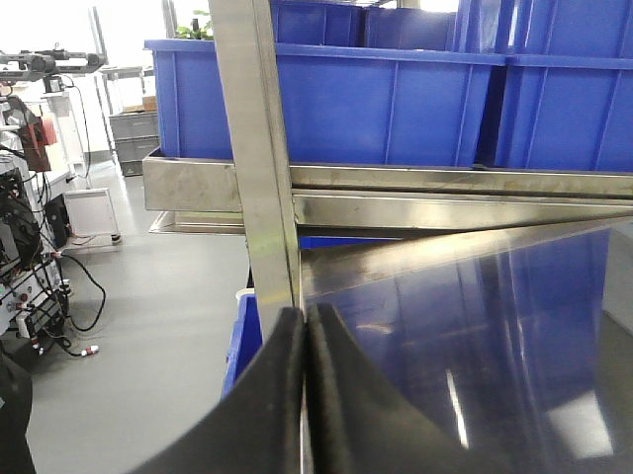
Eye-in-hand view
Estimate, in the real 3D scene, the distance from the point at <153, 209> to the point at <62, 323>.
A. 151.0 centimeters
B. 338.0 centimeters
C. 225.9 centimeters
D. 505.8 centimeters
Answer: A. 151.0 centimeters
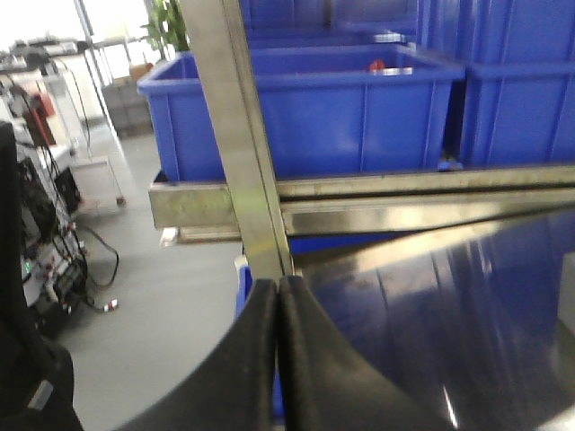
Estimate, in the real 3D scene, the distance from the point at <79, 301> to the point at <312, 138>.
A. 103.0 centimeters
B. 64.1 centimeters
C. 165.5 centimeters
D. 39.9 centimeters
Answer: C. 165.5 centimeters
